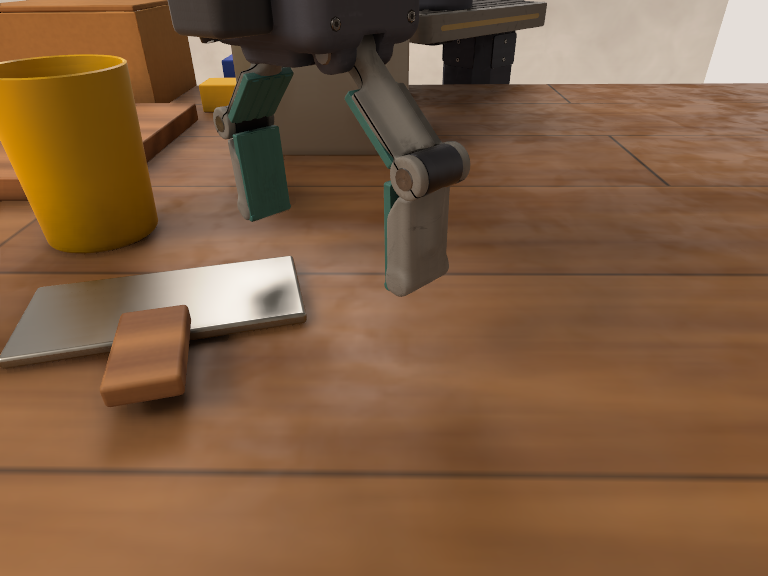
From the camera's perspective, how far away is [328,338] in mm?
239

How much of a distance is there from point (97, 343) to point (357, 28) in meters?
0.168

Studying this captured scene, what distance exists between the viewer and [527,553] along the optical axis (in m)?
0.152

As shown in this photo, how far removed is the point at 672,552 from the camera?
152 millimetres

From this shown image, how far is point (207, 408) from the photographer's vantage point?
20.2 centimetres

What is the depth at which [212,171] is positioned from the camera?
0.426 meters

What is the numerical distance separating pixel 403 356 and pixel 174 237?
0.593 feet

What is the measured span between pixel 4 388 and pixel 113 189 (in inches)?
5.00

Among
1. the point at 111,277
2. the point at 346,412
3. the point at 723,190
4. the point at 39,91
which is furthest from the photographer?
the point at 723,190

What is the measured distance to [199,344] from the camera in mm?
236

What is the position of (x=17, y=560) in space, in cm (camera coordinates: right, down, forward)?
(-10.6, 7.9, 15.2)

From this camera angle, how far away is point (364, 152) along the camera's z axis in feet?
1.488

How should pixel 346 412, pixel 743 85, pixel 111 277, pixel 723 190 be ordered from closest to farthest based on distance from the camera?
pixel 346 412, pixel 111 277, pixel 723 190, pixel 743 85

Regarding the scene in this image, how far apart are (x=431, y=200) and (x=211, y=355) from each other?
120mm

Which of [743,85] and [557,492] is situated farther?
[743,85]

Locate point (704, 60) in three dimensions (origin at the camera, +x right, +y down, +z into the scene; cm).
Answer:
(275.2, -195.4, 450.1)

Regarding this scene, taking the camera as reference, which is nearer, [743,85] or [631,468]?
[631,468]

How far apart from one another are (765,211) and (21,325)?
0.442 meters

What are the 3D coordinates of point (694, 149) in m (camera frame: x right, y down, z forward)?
(0.275, -0.123, 0.464)

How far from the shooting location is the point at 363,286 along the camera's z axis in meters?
0.276

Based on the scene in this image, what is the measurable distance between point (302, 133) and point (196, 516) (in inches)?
13.70

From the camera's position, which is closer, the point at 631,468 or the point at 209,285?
the point at 631,468

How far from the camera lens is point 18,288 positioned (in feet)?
0.908
